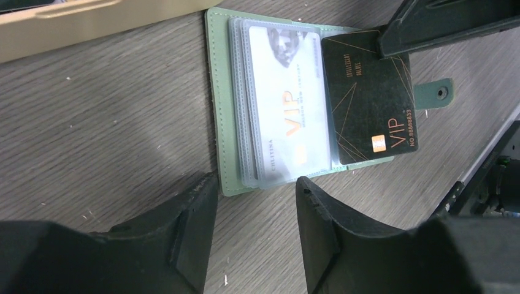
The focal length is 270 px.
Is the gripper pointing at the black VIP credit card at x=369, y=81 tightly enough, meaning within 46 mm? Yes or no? No
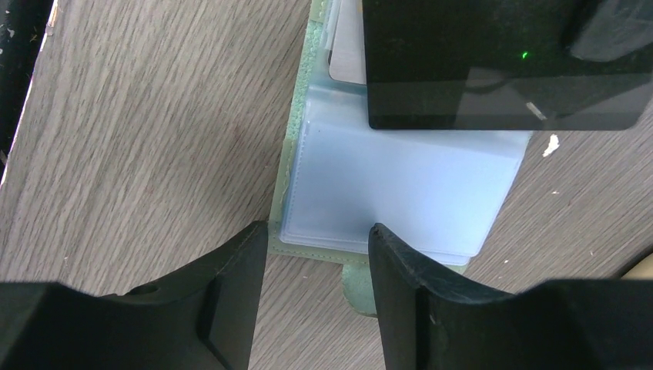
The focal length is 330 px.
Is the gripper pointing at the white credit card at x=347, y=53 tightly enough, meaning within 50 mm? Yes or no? No
